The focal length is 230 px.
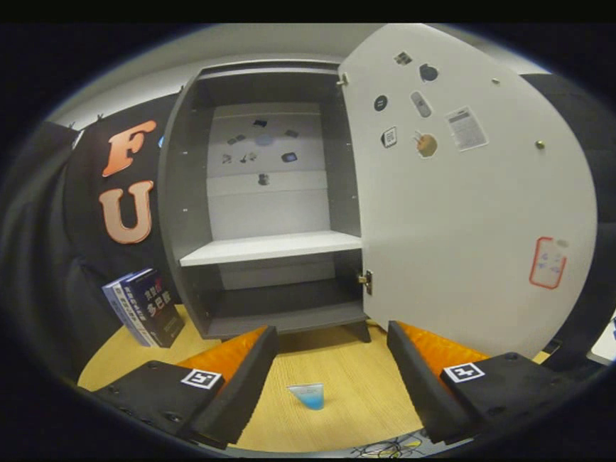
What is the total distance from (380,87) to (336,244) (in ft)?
1.20

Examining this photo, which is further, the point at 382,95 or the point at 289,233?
the point at 289,233

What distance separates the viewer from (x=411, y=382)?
0.08 meters

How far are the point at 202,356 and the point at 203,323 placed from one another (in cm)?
42.7

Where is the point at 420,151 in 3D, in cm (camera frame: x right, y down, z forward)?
(14.7, -12.7, 26.9)

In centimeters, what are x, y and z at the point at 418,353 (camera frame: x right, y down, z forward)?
(5.3, 6.8, 8.9)

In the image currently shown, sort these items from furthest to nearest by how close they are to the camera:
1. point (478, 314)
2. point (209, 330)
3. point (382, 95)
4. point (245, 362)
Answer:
point (209, 330) → point (382, 95) → point (478, 314) → point (245, 362)

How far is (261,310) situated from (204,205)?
1.240ft

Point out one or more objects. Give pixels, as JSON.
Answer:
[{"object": "white shelf", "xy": [271, 246]}, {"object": "wood table", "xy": [359, 383]}]

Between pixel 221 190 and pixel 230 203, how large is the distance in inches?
2.23

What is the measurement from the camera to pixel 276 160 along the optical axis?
0.73 m

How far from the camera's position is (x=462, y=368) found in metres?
0.06

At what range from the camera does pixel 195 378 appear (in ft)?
0.22

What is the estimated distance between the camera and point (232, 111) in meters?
0.68

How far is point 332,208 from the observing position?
73.6 cm

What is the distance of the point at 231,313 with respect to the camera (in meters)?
0.55

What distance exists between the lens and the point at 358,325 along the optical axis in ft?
1.71
